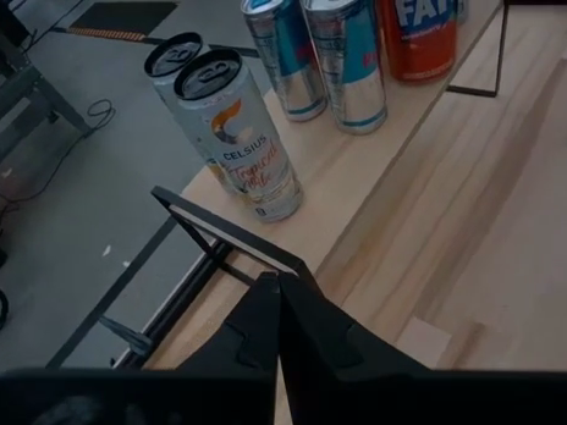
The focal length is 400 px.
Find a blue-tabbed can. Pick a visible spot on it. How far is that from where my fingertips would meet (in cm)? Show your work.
Where the fingertips would meet: pixel (280, 292), depth ≈ 11.0 cm
Blue-tabbed can: pixel (361, 120), depth ≈ 38.4 cm
Forward = object depth - fingertip depth = 38.4 - 11.0 = 27.4 cm
Right of the fingertips ≈ 10.4 cm
Down from the fingertips ≈ -11.9 cm
Distance = √(forward² + right² + down²) = √(27.4² + 10.4² + (-11.9)²) = 31.6 cm
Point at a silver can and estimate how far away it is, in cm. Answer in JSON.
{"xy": [218, 90], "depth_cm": 26.7}
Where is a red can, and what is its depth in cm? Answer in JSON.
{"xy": [418, 20], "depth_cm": 34.6}
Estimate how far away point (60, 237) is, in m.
2.125
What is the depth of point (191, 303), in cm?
54.6
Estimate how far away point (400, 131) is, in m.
0.384
